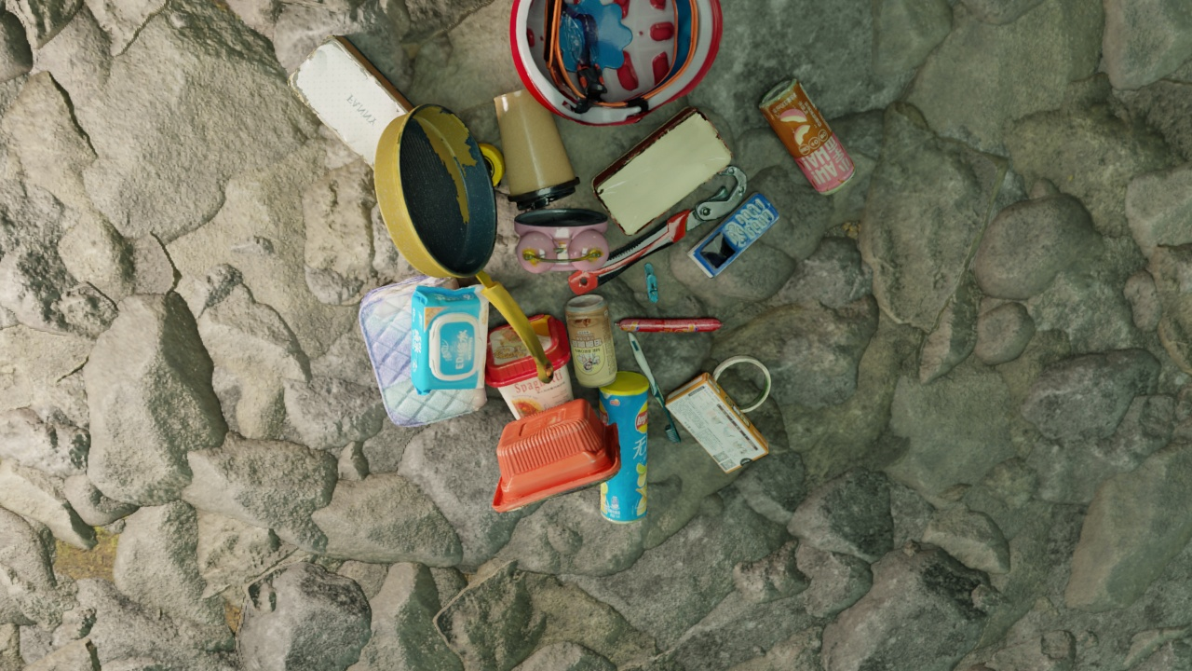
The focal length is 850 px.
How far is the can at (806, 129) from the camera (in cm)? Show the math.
Edges: (774, 86), (842, 186)
Real size ≈ 15.3 cm
Size in pixels = √((842 - 774)² + (186 - 86)²) = 121 px
Depth = focal length × real size / size in pixels = 850 × 15.3 / 121 = 107.5 cm
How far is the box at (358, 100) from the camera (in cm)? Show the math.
Edges: (290, 77), (374, 163)
Real size ≈ 14.5 cm
Size in pixels = √((374 - 290)² + (163 - 77)²) = 120 px
Depth = focal length × real size / size in pixels = 850 × 14.5 / 120 = 102.7 cm
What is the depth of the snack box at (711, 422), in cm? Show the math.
Edges: (686, 383), (754, 460)
Real size ≈ 14.7 cm
Size in pixels = √((754 - 686)² + (460 - 383)²) = 103 px
Depth = focal length × real size / size in pixels = 850 × 14.7 / 103 = 121.3 cm
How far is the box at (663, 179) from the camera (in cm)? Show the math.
Edges: (608, 212), (717, 129)
Real size ≈ 17.2 cm
Size in pixels = √((717 - 608)² + (212 - 129)²) = 137 px
Depth = focal length × real size / size in pixels = 850 × 17.2 / 137 = 106.7 cm
